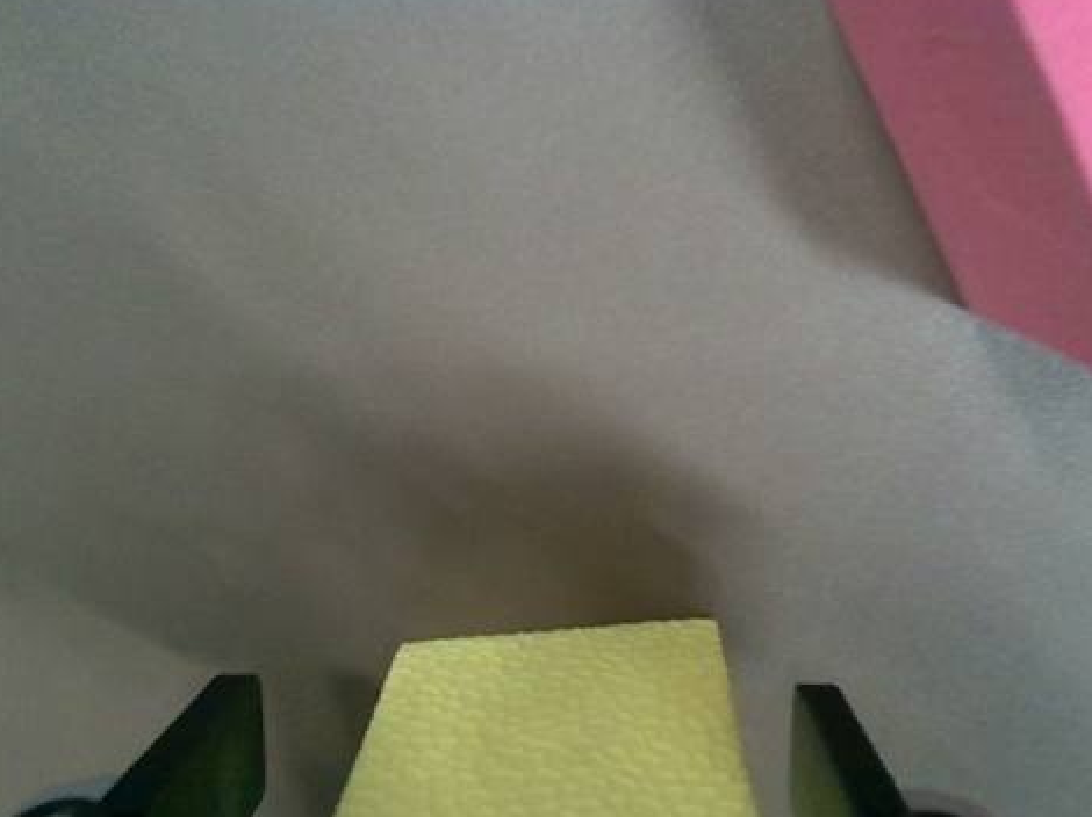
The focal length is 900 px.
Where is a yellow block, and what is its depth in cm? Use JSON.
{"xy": [549, 783], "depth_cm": 12.6}
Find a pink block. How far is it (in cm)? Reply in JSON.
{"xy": [1086, 42], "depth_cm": 8.6}
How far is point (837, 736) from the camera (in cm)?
13.0
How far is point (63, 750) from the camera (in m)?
0.177
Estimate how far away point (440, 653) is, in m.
0.162
